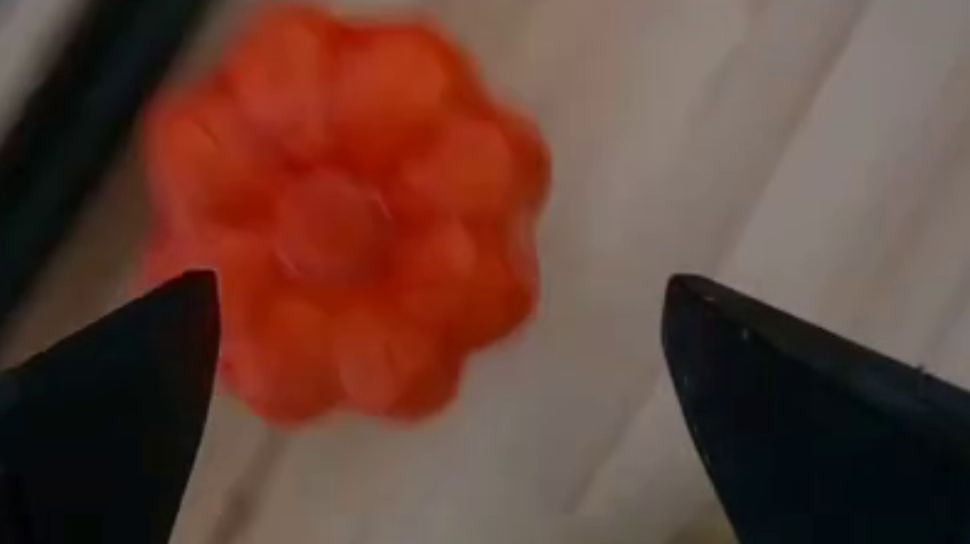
<question>Left or right: which way must the jaws travel to line up with the red ribbed tomato @ 340,208?</question>
<answer>left</answer>
<question>Along the gripper's pointing direction, would the red ribbed tomato @ 340,208 lie beyond a 2 centimetres advance?</question>
<answer>yes</answer>
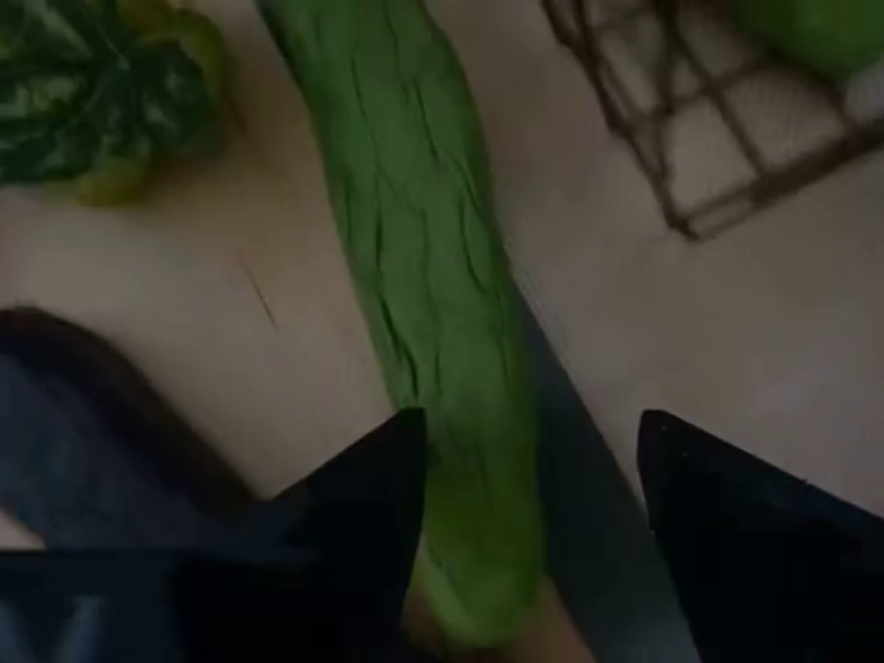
<question>Left or right: which way must the jaws travel to line up with the cucumber?</question>
<answer>left</answer>
